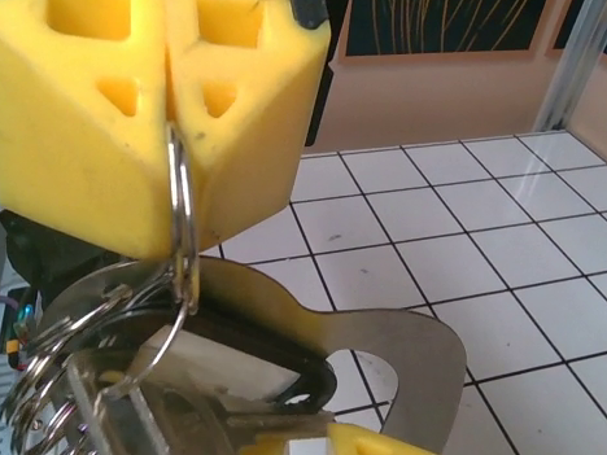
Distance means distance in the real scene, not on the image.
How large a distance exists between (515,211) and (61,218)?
68.2 cm

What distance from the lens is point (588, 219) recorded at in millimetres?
675

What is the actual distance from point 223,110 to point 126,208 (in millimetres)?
19

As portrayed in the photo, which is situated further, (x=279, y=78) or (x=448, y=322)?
(x=448, y=322)

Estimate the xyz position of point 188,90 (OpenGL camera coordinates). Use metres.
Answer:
(-0.015, 0.018, -0.067)

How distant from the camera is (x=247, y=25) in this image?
0.263 feet

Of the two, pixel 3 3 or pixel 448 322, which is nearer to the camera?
pixel 3 3

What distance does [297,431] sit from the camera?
0.285ft

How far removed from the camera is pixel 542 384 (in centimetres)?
47.1

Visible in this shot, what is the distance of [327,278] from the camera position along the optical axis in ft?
1.845

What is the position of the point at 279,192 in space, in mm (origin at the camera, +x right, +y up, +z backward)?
(-4, 6, -84)

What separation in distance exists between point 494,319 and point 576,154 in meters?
0.410

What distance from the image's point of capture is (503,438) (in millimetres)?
426

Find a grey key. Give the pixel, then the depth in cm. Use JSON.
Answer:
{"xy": [161, 432], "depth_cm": 6.9}

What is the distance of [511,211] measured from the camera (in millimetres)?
677

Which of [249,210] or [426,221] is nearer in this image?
[249,210]

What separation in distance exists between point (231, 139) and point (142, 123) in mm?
11

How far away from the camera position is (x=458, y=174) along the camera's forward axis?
2.423ft
